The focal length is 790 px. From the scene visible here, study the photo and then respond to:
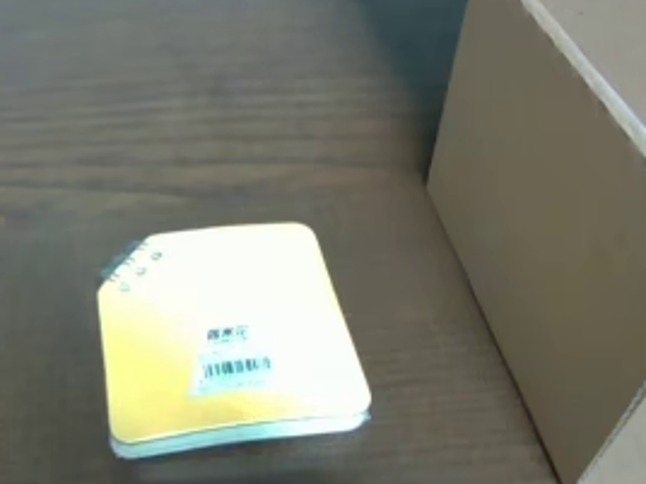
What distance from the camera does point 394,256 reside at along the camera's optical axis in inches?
11.95

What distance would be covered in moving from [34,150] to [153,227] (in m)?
0.073

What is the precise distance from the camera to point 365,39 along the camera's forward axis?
40.5 centimetres

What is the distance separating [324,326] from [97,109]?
6.57 inches

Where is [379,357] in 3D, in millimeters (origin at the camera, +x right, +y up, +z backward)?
(18, -39, -270)

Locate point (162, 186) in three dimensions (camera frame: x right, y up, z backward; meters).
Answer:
(-0.066, 0.023, -0.319)

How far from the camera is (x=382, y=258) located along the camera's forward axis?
302mm

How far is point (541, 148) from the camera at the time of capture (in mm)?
234

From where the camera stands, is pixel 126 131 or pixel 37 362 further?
pixel 126 131

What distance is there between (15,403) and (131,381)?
0.043m

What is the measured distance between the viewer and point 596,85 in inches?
7.99

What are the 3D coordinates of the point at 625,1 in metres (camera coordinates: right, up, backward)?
(0.098, 0.079, -0.288)

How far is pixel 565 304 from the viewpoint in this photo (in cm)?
23.0

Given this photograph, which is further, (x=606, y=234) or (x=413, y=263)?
(x=413, y=263)

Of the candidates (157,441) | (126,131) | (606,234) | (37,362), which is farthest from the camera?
(126,131)

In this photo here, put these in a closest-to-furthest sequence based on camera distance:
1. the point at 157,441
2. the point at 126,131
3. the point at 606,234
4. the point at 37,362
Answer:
the point at 606,234
the point at 157,441
the point at 37,362
the point at 126,131

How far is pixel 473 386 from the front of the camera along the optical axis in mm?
267

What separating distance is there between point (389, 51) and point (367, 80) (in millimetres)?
28

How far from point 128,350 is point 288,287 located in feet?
0.184

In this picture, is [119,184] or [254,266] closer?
[254,266]

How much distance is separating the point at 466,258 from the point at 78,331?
14.2cm

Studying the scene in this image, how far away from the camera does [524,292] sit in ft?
0.834

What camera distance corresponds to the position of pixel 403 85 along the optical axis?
381 mm
